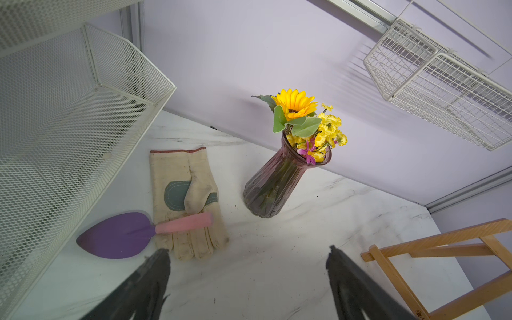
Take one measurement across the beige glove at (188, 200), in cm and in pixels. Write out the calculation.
True span ≈ 23.0 cm
Endpoints: (184, 150), (193, 256)
Span in pixels = √((193 - 184)² + (256 - 150)²) = 106 px
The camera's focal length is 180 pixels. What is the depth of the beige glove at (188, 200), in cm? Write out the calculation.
Depth = focal length · true span / span in pixels = 180 · 23.0 / 106 = 39.1 cm
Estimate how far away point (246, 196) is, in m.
0.429
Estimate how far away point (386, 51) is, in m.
0.394
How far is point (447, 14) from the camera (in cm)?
34.3
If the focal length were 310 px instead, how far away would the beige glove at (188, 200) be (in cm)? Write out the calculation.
Depth = focal length · true span / span in pixels = 310 · 23.0 / 106 = 67.3 cm
